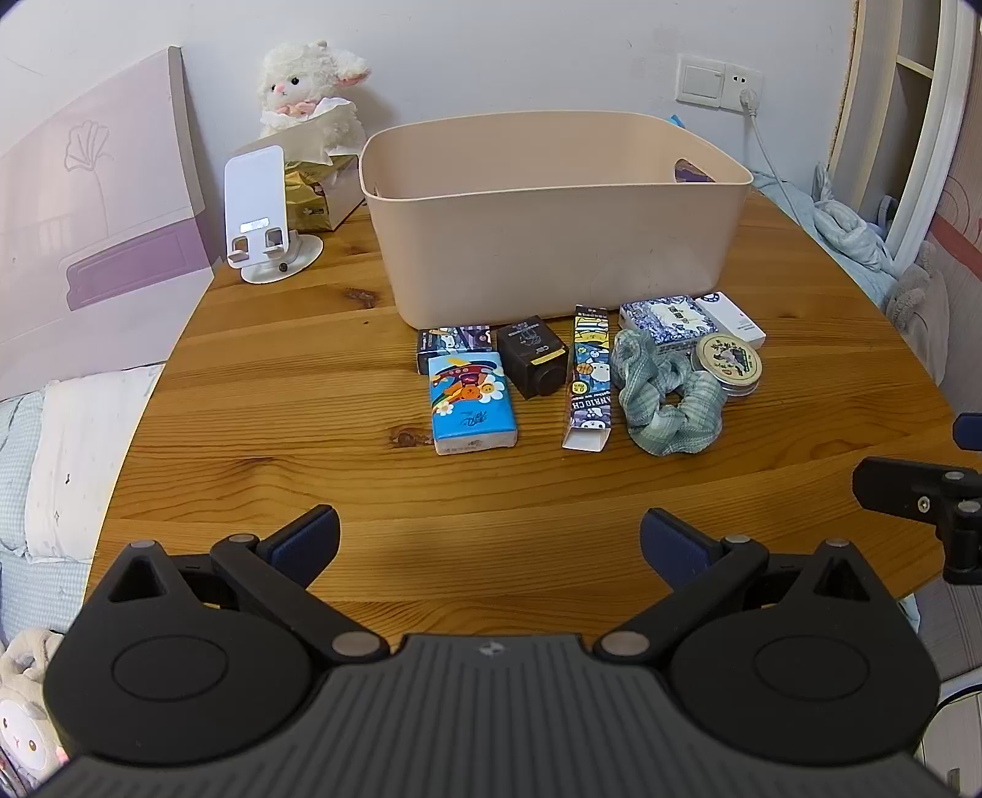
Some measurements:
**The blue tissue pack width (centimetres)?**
Edge to edge, the blue tissue pack spans 4.6 centimetres.

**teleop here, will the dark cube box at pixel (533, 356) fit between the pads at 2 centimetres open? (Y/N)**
N

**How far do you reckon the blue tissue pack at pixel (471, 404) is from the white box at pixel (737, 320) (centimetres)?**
The vector from the blue tissue pack to the white box at pixel (737, 320) has a length of 22.3 centimetres.

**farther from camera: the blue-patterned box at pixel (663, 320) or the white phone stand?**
Between the blue-patterned box at pixel (663, 320) and the white phone stand, the more distant from the lens is the white phone stand.

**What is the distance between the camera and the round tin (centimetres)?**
The round tin has a depth from the camera of 28.4 centimetres.

